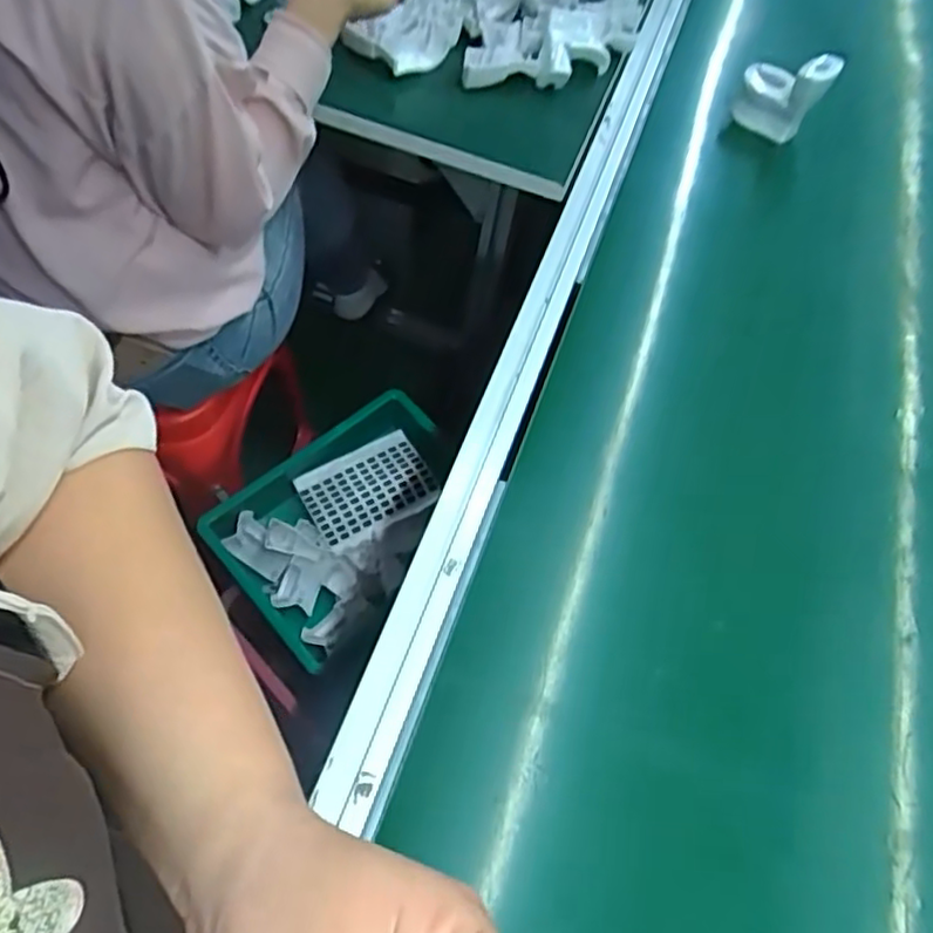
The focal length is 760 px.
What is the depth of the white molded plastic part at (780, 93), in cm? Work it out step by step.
Edge pixels: (832, 53), (768, 139)
True size ≈ 12.7 cm
Apparent size = √((832 - 768)² + (139 - 53)²) = 107 px
Depth = focal length · true size / apparent size = 760 · 12.7 / 107 = 90.2 cm
